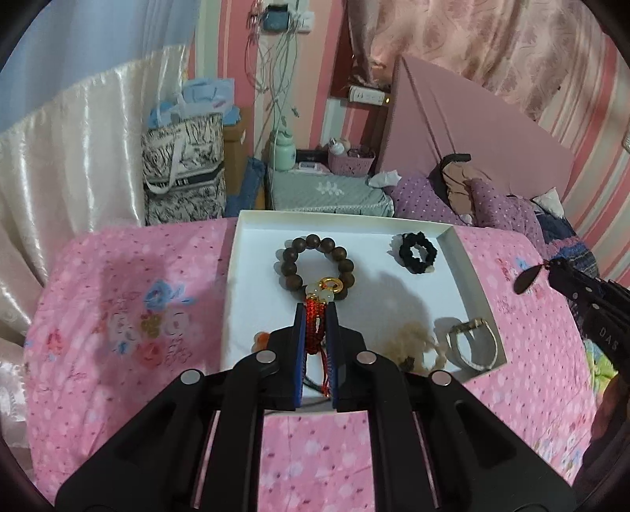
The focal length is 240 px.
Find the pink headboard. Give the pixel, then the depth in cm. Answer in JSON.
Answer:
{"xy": [465, 126], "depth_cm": 86.3}

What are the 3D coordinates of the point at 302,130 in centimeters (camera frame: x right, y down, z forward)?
(-4.9, -51.4, 94.4)

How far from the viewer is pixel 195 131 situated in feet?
1.638

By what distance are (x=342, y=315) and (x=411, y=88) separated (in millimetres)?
920

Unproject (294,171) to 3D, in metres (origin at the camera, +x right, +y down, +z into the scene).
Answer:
(-0.084, -0.329, 0.973)

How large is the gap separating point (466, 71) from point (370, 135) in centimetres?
61.8

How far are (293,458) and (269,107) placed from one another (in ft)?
3.403

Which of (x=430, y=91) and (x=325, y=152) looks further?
(x=325, y=152)

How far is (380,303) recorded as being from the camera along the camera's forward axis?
0.285 metres

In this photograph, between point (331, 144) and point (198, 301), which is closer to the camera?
point (198, 301)

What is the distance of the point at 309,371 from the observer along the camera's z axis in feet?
0.739

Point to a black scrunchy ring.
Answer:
[417,252]

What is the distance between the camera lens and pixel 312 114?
2.934 feet

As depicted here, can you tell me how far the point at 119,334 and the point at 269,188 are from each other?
787mm

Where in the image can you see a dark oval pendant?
(526, 280)

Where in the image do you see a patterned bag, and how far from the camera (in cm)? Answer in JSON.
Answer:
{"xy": [182, 169], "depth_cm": 53.3}

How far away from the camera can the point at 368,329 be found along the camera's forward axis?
26.2 cm

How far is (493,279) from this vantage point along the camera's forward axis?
0.329m

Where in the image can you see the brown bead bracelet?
(315, 262)

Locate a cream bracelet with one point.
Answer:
(414,347)

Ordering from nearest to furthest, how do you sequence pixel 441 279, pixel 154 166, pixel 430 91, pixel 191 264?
pixel 191 264 → pixel 441 279 → pixel 154 166 → pixel 430 91

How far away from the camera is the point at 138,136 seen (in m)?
0.340

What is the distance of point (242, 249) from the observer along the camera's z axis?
0.996 ft
